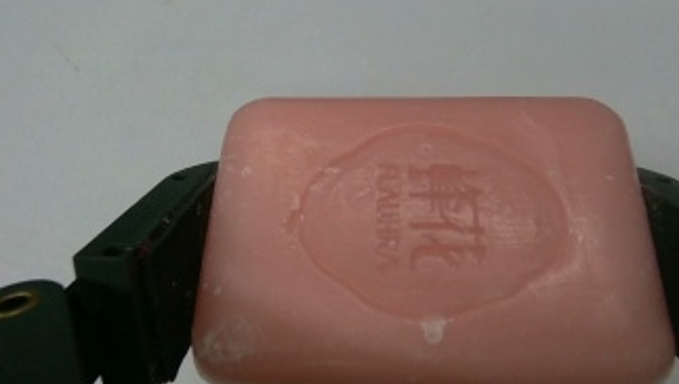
Operator: Give me the range from the camera to the spot at pixel (x=251, y=357).
Robot: Maybe 7.1 centimeters.
Operator: Which is closer to the camera if you compare the spot at pixel (x=221, y=200) and the spot at pixel (x=131, y=19)?
Robot: the spot at pixel (x=221, y=200)
Operator: Am I right that the spot at pixel (x=312, y=84) is closer to the camera than the pink soap bar at pixel (x=425, y=244), or not? Reply YES or NO.
Robot: NO
